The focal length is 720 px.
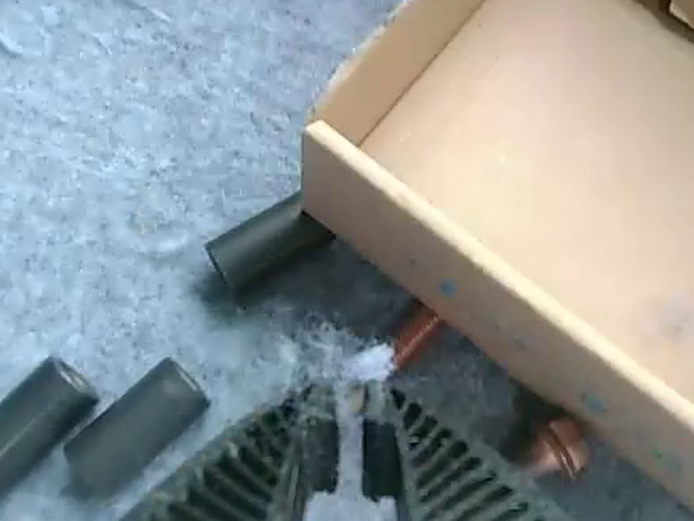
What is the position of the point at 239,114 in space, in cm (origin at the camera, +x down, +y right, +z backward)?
(-4.7, -3.4, -23.3)

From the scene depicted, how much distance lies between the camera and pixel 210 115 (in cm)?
23.3

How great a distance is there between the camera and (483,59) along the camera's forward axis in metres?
0.234

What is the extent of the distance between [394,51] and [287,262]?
0.065 m

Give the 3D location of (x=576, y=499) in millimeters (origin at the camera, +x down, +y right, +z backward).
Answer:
(65, 62, -191)

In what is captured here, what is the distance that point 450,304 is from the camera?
0.602 feet

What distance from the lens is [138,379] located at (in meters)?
0.205

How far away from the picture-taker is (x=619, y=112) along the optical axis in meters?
0.228

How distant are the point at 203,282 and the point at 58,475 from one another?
0.063 m

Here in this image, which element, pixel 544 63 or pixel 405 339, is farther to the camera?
pixel 544 63

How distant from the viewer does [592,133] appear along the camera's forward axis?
22.5 centimetres

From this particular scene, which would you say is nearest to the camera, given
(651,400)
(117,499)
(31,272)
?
(651,400)

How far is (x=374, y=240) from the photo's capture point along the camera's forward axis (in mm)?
182

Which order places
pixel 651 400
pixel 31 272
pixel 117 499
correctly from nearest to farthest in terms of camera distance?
pixel 651 400 < pixel 117 499 < pixel 31 272

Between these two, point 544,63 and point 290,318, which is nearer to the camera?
point 290,318

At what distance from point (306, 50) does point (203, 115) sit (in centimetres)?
4.0

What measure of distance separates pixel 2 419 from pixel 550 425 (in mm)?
139

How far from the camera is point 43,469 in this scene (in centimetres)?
19.8

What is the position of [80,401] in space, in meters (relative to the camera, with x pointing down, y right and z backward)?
(0.036, -0.068, -0.192)

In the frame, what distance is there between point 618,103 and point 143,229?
0.154 metres

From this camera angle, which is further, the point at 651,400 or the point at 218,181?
the point at 218,181

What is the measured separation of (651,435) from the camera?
0.157 metres

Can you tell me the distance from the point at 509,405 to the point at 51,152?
157 millimetres
